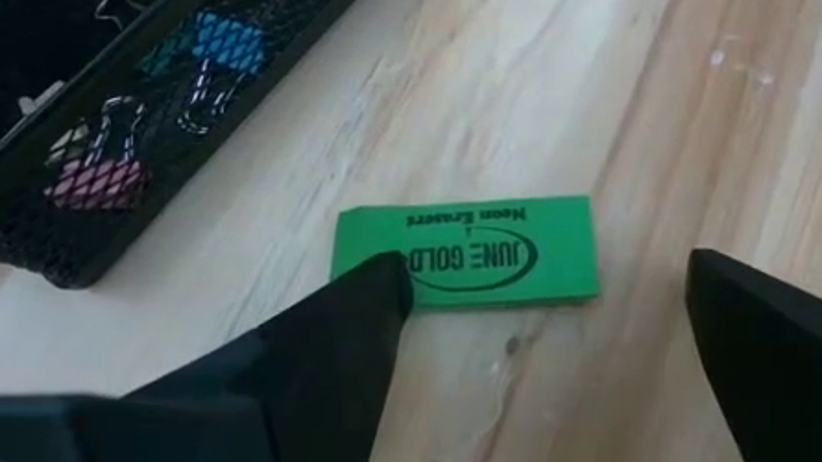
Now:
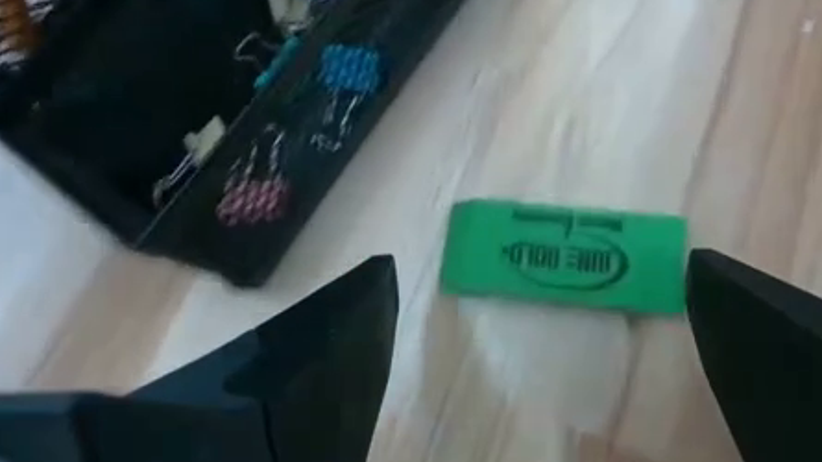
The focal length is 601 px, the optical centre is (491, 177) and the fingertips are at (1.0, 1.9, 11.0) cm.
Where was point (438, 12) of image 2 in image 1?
out of view
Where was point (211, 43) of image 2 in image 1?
out of view
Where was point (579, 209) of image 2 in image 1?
[478, 204]
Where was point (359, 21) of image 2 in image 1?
out of view
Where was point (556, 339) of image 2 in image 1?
[438, 354]
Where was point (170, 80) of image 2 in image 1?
[6, 30]
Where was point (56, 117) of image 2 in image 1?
out of view
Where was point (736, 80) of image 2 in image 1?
[644, 103]
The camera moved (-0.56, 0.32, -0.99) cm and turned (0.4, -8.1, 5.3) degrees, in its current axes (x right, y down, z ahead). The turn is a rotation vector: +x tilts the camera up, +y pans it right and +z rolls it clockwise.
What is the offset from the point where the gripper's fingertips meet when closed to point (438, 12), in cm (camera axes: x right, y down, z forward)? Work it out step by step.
In image 1: out of view, so can't triangulate
Estimated depth ~ 14.0 cm
Right of the camera = (x - centre x) * depth / focal length = (438 - 491) * 14.0 / 601 = -1.2 cm
Down from the camera = (y - centre y) * depth / focal length = (12 - 177) * 14.0 / 601 = -3.8 cm
From the fingertips = (right, down, depth) - fingertips = (-1.2, -3.8, 14.0) - (1.0, 1.9, 11.0) = (-2.2, -5.7, 3.0) cm
Would closing now pinch that exact spot? no
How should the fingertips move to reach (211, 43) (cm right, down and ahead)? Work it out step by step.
In image 1: out of view, so can't triangulate
Estimated depth ~ 14.9 cm
Right of the camera = (x - centre x) * depth / focal length = (211 - 491) * 14.9 / 601 = -6.9 cm
Down from the camera = (y - centre y) * depth / focal length = (43 - 177) * 14.9 / 601 = -3.3 cm
From the fingertips = (right, down, depth) - fingertips = (-6.9, -3.3, 14.9) - (1.0, 1.9, 11.0) = (-7.9, -5.2, 3.9) cm
Would closing now pinch that exact spot? no
